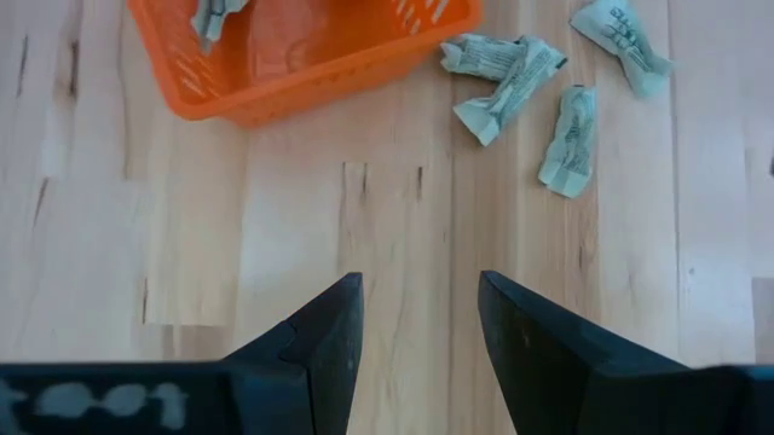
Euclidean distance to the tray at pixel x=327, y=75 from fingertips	8.0 cm.
